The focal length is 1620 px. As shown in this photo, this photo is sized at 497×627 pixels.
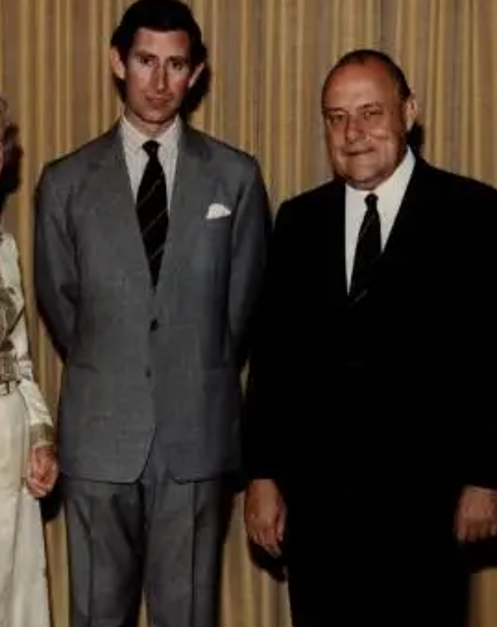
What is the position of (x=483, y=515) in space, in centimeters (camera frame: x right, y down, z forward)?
(49, 42, 341)

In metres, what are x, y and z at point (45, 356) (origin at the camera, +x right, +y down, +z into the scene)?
(-0.57, 0.12, 4.53)

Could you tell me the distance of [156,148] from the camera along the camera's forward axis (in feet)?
11.9

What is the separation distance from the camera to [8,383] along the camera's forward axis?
3.48 metres

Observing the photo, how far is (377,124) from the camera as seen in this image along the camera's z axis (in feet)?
11.1

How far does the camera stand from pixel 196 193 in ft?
11.8

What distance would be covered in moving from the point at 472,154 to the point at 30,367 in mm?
1544

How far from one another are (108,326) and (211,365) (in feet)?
0.81

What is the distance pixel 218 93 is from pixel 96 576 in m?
1.53

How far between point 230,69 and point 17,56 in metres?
0.59

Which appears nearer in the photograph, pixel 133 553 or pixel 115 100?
pixel 133 553

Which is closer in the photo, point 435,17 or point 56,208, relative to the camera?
point 56,208

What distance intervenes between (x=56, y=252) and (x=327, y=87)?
74 cm

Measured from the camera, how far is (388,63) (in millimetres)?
3385

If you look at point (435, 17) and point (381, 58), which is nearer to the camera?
point (381, 58)

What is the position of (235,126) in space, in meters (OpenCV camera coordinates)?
(-0.04, -0.52, 4.54)

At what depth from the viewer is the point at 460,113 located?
179 inches

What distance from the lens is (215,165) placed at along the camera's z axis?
3.64m

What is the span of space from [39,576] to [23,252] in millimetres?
1286

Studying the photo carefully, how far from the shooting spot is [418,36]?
453cm

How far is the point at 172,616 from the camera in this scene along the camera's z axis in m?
3.60
